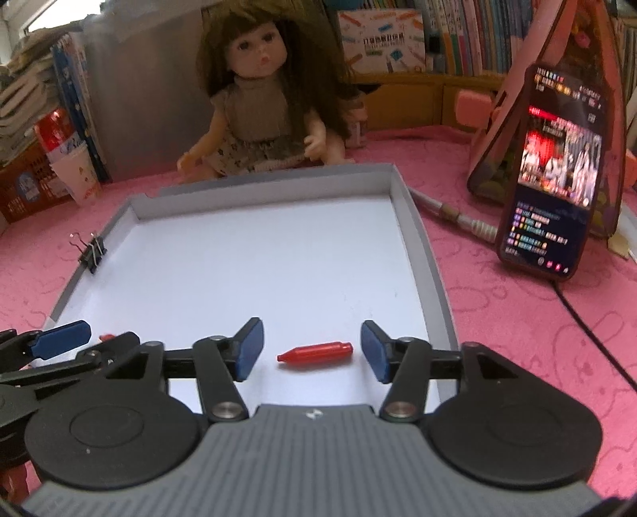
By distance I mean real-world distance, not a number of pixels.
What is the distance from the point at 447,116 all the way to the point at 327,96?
0.622 feet

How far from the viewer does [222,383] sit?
67 mm

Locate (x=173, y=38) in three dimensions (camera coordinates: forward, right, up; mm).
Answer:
(308, -205, 312)

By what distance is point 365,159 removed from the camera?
350mm

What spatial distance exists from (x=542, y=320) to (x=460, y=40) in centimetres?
38.3

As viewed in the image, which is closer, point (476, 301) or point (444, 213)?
point (476, 301)

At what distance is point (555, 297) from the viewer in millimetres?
176

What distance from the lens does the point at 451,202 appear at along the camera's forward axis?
0.886 ft

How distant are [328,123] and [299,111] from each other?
36 mm

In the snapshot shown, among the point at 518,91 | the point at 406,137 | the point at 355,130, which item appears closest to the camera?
the point at 518,91

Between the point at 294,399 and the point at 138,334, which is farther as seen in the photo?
the point at 138,334

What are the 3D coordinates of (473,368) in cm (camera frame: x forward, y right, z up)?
(7.0, 4.4, -3.2)

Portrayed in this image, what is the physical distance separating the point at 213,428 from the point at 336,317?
149mm

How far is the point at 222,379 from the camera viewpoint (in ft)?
0.228

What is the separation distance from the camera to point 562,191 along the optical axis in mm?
163

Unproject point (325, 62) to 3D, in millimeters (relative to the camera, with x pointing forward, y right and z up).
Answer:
(286, 11, 217)

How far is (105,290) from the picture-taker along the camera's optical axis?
23.1 cm

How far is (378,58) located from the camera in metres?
0.334

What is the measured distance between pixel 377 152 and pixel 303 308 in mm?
244

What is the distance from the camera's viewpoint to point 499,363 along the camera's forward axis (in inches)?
2.78

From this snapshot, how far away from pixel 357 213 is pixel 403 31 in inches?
10.84

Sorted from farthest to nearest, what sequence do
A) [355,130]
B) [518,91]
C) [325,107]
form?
[355,130], [325,107], [518,91]

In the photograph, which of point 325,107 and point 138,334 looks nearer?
point 138,334
